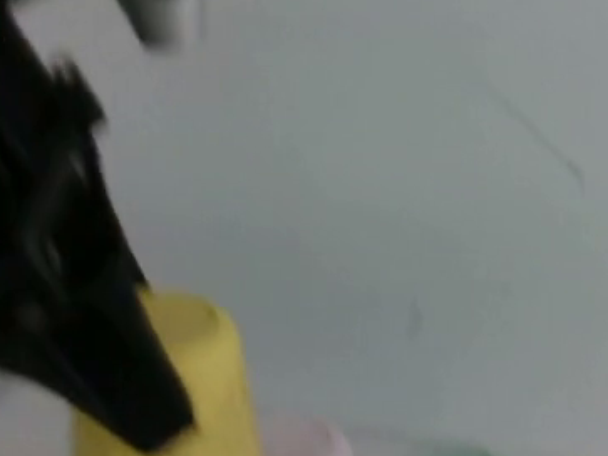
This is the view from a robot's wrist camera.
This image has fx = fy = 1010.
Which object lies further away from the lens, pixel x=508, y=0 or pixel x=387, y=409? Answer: Pixel x=387, y=409
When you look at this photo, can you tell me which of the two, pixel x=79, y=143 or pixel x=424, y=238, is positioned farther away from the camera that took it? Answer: Pixel x=424, y=238
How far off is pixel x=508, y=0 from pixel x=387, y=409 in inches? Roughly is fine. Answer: About 11 inches
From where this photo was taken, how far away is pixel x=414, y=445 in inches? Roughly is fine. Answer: About 26 inches
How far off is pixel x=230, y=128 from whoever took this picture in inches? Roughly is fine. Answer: About 27 inches
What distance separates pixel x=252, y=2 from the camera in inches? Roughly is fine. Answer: About 25 inches
